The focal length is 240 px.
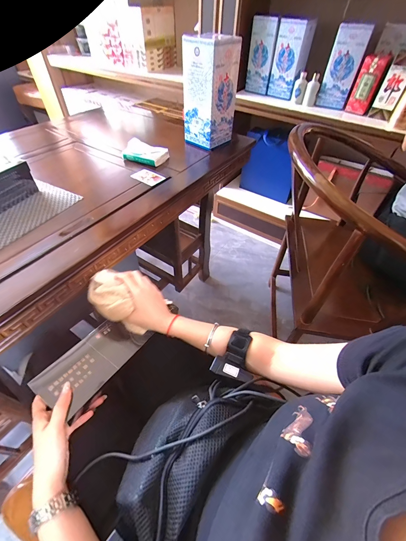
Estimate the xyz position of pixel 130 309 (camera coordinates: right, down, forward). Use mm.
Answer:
(-141, 76, 476)

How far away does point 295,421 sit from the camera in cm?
24.2

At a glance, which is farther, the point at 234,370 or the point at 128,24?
the point at 128,24

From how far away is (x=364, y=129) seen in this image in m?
1.032

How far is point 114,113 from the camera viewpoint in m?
1.978

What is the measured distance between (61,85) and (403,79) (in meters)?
2.320

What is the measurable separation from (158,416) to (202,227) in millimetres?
819

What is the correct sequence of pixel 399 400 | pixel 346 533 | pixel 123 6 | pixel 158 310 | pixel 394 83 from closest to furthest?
pixel 346 533, pixel 399 400, pixel 158 310, pixel 394 83, pixel 123 6

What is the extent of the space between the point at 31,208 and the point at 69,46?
7.491 ft

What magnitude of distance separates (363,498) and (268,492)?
6.7cm

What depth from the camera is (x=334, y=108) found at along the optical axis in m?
1.168

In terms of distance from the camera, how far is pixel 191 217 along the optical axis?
1808 mm

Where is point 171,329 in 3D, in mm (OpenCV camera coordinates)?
(-60, 114, 467)

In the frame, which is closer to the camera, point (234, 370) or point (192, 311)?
point (234, 370)

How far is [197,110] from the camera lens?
790mm

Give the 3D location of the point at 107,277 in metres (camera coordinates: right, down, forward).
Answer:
(-0.189, 0.015, 0.479)

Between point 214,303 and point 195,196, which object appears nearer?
point 195,196

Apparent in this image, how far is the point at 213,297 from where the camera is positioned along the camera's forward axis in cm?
136.3

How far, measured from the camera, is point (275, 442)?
0.781ft

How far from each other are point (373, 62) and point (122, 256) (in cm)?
133.6

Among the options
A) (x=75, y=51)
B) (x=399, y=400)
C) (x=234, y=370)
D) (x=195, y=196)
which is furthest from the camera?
(x=75, y=51)

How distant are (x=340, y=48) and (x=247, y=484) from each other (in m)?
1.537

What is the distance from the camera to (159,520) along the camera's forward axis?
0.919ft
